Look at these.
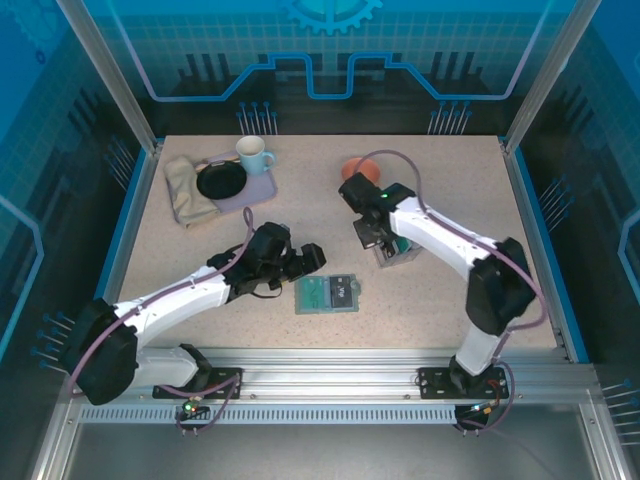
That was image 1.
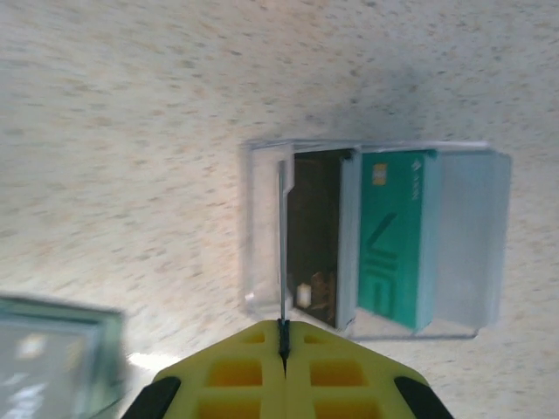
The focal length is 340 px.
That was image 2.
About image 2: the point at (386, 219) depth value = 172 mm
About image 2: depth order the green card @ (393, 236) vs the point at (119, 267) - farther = The point at (119, 267)
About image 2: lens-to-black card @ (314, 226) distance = 178 mm
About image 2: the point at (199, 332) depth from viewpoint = 210 mm
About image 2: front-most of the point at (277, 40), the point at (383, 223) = The point at (383, 223)
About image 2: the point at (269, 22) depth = 200 mm
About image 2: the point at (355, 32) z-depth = 213 mm
